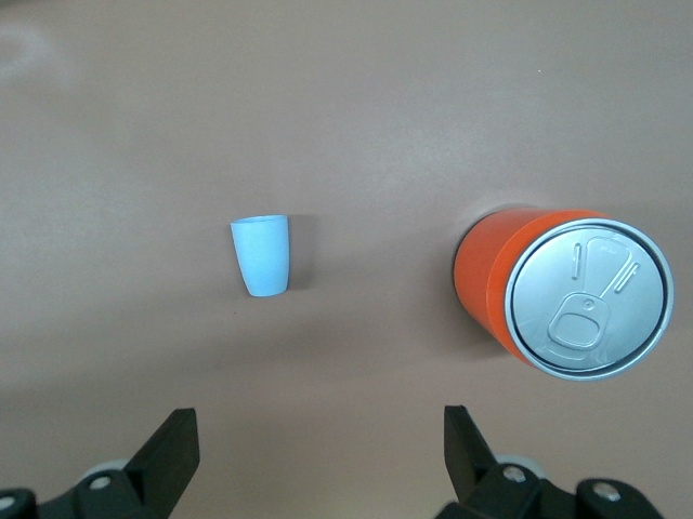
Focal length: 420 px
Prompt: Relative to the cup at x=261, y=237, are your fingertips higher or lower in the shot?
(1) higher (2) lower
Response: 2

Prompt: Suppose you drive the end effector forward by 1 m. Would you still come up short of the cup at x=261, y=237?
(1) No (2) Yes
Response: 1

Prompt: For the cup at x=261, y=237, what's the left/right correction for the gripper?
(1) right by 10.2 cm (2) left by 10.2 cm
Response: 2

